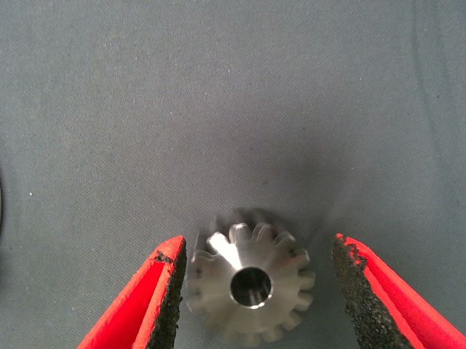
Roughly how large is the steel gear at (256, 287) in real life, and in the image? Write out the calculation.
Physical size ≈ 5.2 cm
Opposite edges: (206, 240), (297, 324)
Apparent size = √((297 - 206)² + (324 - 240)²) = 124 px
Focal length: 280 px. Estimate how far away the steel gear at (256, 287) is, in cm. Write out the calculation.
Distance = focal length × physical size / apparent size = 280 × 5.2 / 124 = 11.7 cm
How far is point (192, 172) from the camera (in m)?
0.142
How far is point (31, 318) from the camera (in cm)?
14.3
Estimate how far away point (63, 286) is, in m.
0.143
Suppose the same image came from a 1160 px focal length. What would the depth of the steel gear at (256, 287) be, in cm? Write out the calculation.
Distance = focal length × physical size / apparent size = 1160 × 5.2 / 124 = 48.6 cm
